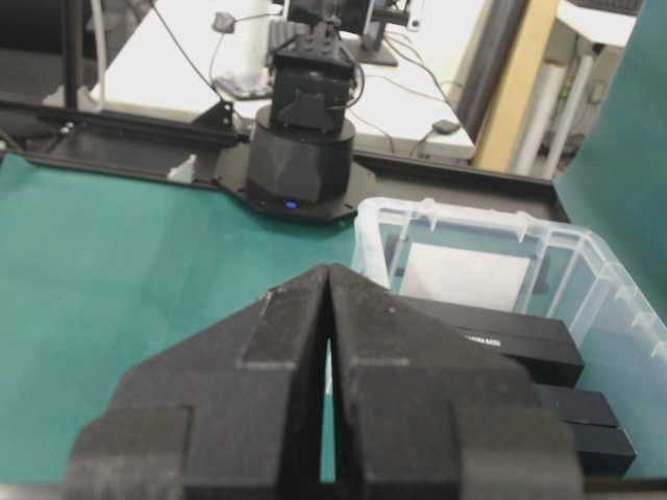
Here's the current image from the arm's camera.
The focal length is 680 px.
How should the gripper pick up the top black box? Grip it across its narrow sides and lift straight up.
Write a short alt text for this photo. A gripper's dark fingers reach over a green work surface beside a clear plastic bin holding black boxes.
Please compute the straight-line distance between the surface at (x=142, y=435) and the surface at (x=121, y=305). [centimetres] 54.2cm
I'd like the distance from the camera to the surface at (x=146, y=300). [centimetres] 61.0cm
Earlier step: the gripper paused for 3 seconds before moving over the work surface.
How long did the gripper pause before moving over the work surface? 3 seconds
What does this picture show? It shows a workspace seen from a gripper, with a clear bin of black boxes on a green surface, a black robot base behind it and a white desk in the background.
